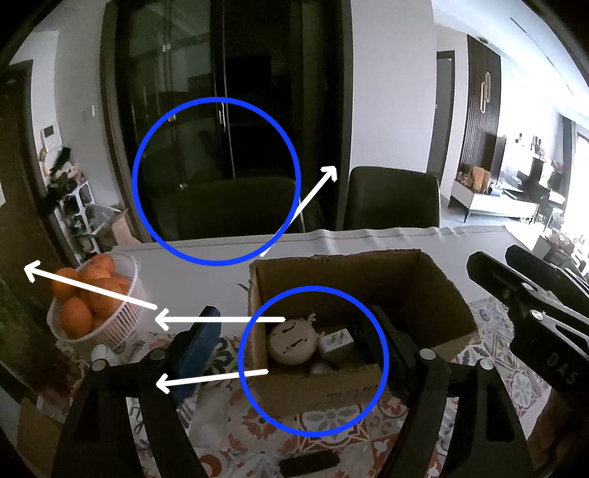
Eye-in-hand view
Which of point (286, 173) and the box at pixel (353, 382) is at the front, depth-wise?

box at pixel (353, 382)

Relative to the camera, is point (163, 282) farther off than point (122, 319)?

Yes

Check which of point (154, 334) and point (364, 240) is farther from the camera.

point (364, 240)

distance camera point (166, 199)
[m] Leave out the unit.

1.443

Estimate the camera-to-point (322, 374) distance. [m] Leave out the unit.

0.152

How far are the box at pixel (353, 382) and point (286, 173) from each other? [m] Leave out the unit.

1.496

